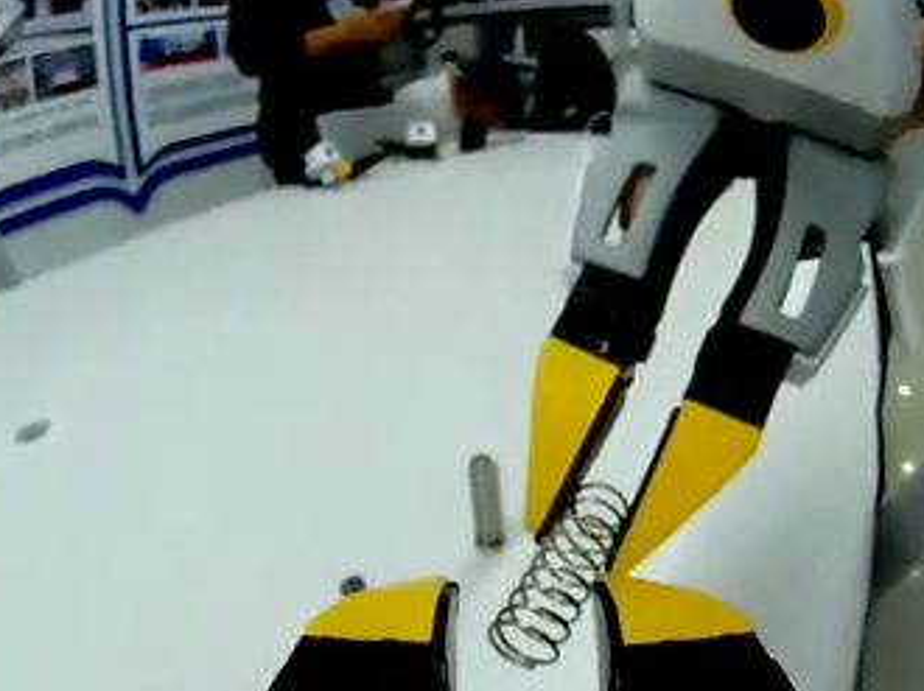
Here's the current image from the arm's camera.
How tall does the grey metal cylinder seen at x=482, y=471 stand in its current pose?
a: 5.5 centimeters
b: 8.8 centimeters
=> a
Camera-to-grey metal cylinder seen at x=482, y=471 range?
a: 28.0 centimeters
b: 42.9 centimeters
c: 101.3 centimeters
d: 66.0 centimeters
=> a
